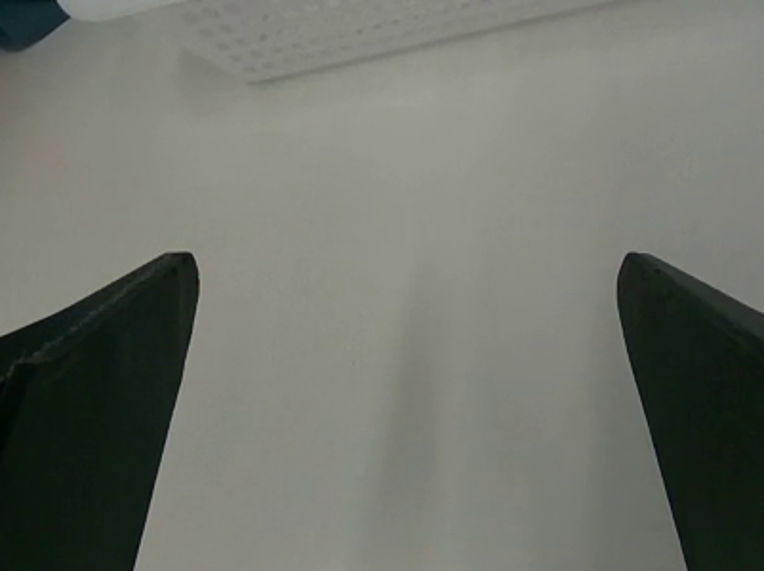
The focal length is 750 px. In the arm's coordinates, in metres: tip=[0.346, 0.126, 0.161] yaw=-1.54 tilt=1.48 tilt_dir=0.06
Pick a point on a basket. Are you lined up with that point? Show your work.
Basket: pixel (368, 16)
Where the gripper would land if lowered straight down: (536, 453)
Offset right in the image ≈ -0.047 m
Offset up in the image ≈ 0.182 m
Image right, in the arm's axes = (cos(yaw), sin(yaw)) = (cos(-1.54), sin(-1.54)) = (0.031, -1.000)
Image up, in the arm's axes = (-sin(yaw), cos(yaw)) = (1.000, 0.031)
Move = offset right × image right + offset up × image up = -0.047 × (0.031, -1.000) + 0.182 × (1.000, 0.031) = (0.181, 0.053) m
New position = tip + move = (0.346, 0.126) + (0.181, 0.053) = (0.527, 0.179) m
Distance to move = √(0.181² + 0.053²) = 0.189 m
Lined up (within 0.02 m)? 0.189 ≥ 0.02, so no
